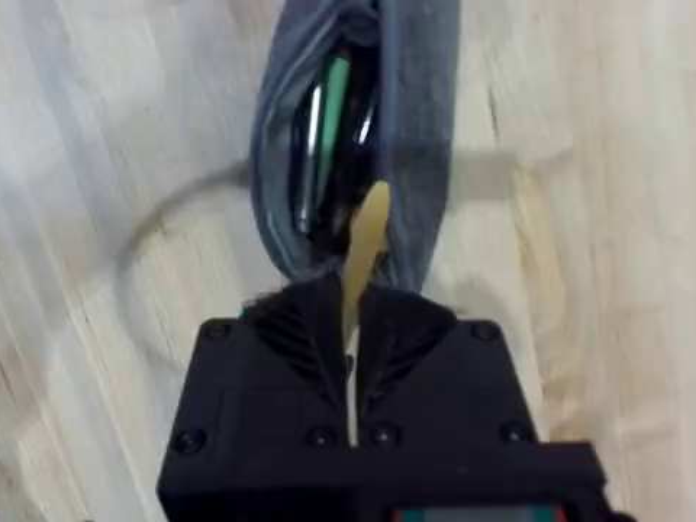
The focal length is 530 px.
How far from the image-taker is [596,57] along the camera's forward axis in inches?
12.35

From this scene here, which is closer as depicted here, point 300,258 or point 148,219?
point 300,258

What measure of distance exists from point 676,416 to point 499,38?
284 millimetres

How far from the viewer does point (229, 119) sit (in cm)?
30.8

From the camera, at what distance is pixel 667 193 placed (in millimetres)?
335

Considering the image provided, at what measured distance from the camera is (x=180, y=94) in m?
0.304

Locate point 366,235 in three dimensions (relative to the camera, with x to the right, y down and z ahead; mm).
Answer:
(7, -9, 193)

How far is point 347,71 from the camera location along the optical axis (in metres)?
0.268

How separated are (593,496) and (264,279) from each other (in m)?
0.249

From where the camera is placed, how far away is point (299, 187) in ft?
0.917

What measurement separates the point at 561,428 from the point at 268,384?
29.6 cm

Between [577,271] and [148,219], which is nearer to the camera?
[148,219]

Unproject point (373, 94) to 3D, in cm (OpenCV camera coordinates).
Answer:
(1.3, -8.5, 27.1)

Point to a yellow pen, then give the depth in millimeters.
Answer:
[363, 268], 195 millimeters

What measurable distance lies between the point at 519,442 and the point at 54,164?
29.9 centimetres

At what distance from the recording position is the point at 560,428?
36.8 cm

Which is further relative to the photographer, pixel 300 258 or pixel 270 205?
pixel 300 258

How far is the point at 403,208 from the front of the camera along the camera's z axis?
0.795 ft
